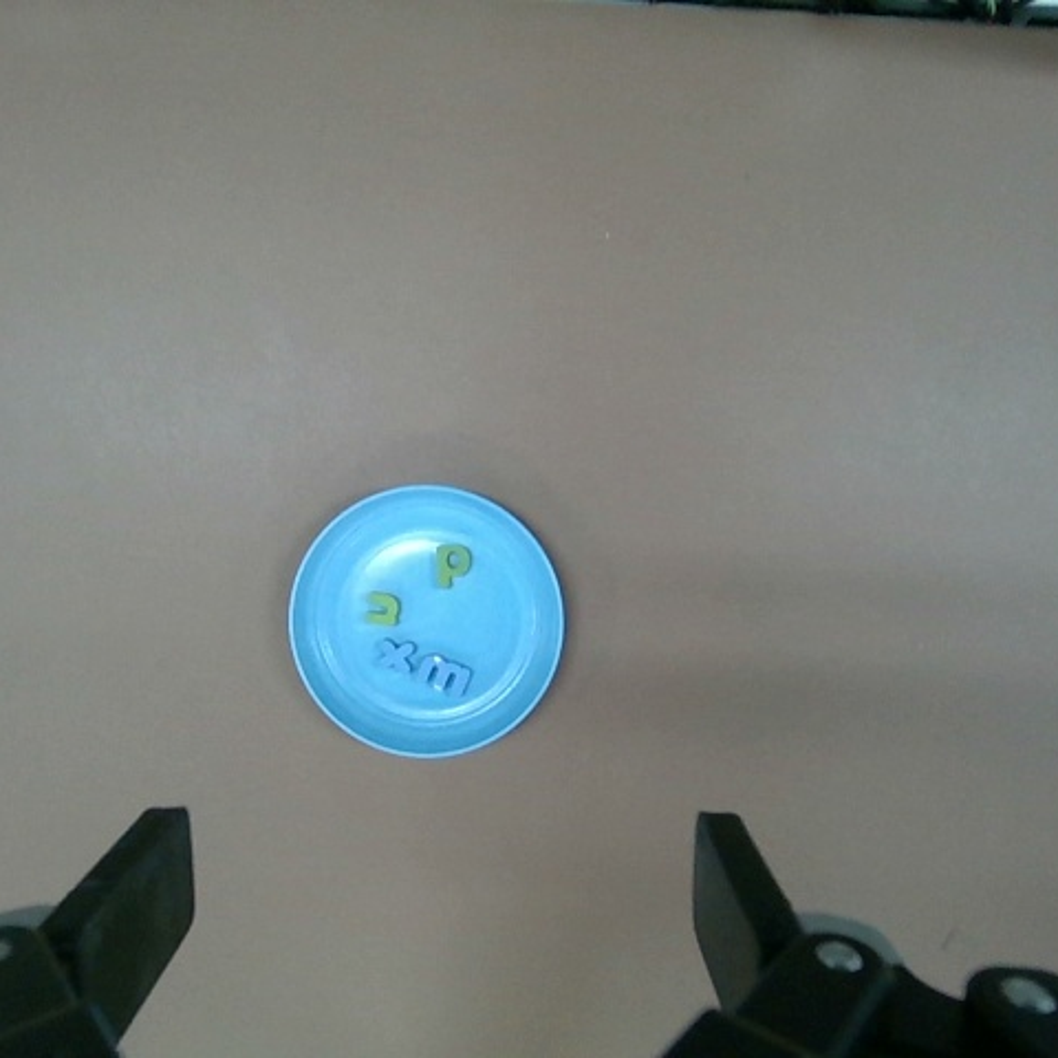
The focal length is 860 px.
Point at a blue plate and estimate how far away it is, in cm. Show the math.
Pixel: (428, 600)
Endpoints: (289, 621), (563, 621)
Size in the image = 563 − 289 = 274 px
Actual size ≈ 19.9 cm
Depth = focal length × actual size / size in the image = 860 × 19.9 / 274 = 62.5 cm
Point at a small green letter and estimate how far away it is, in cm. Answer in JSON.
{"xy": [452, 556], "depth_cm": 63.6}
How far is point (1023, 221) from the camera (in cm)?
62.6
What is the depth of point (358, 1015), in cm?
66.8
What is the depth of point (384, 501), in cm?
61.8
